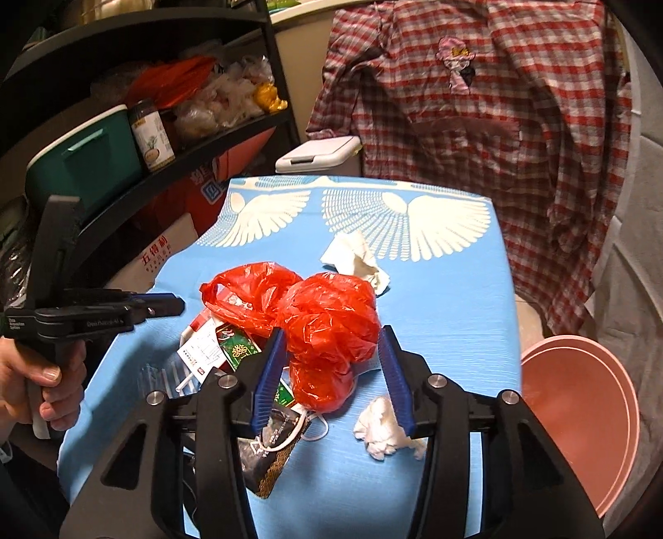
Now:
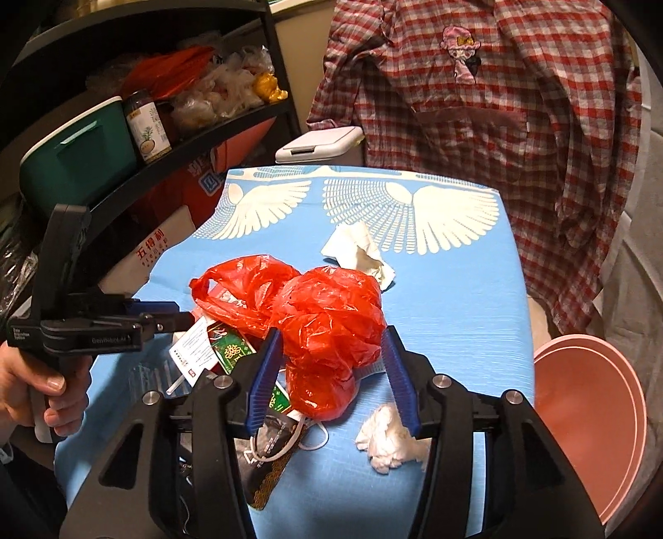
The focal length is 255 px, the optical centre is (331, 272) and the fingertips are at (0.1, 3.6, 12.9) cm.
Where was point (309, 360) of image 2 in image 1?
[312, 354]
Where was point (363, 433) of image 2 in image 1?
[360, 423]
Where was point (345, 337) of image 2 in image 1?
[344, 334]
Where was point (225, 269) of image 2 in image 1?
[233, 274]
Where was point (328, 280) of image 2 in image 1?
[328, 284]
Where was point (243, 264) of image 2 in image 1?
[250, 270]
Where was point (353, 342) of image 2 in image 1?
[350, 339]
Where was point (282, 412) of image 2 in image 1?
[286, 406]
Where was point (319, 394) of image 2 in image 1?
[320, 386]
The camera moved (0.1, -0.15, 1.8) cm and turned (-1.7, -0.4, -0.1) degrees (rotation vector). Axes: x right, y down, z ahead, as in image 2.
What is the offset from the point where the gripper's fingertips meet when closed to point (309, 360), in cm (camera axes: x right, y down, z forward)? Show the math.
In image 1: (312, 354)
Lens distortion: small
Without the rotation = (312, 354) rotated by (1.7, 0.4, 0.1) degrees = (314, 346)
Shift in y = 346 - 360 = -14 px
Pixels from centre = 346 - 272 = 74 px
Depth = (focal length * move down - pixels from centre * move ahead) / shift = (255 * (-0.15) - 74 * 1.8) / (-14) = (-38.25 - 133.2) / (-14) = -171.45 / (-14) = 12.2 cm
Right of the camera: about -1.1 cm
Down from the camera: about 4.4 cm
From the fingertips = (right, down, depth) - fingertips = (-1.1, 4.4, 12.2) - (0.1, 3.6, 12.9) = (-1.2, 0.8, -0.7) cm
Between the fingers? yes
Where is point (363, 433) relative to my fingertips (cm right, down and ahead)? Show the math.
In image 1: (360, 423)
Lens distortion: too large to triangulate
Depth: about 12.3 cm
Right of the camera: about 1.8 cm
Down from the camera: about 9.1 cm
From the fingertips = (right, down, depth) - fingertips = (1.8, 9.1, 12.3) - (0.1, 3.6, 12.9) = (1.7, 5.5, -0.6) cm
Between the fingers? no
